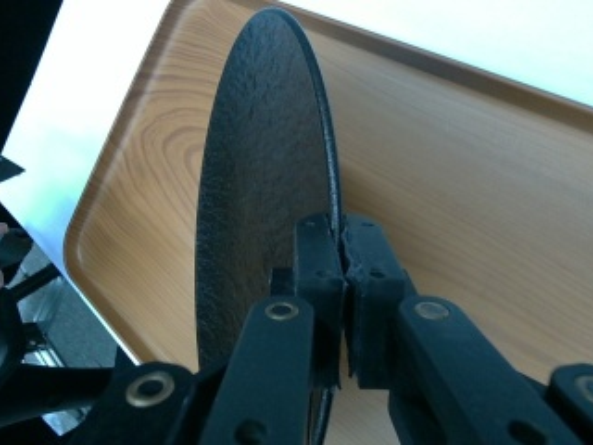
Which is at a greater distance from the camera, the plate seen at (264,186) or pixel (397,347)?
The plate seen at (264,186).
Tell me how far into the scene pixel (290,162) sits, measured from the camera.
6.2 inches.
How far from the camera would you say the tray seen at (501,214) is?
7.6 inches.
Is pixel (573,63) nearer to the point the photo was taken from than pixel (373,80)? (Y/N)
Y.
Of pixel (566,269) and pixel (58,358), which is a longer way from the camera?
Pixel (58,358).
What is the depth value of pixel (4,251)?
9.8 inches.
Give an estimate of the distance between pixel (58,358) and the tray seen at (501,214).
73.8 inches.
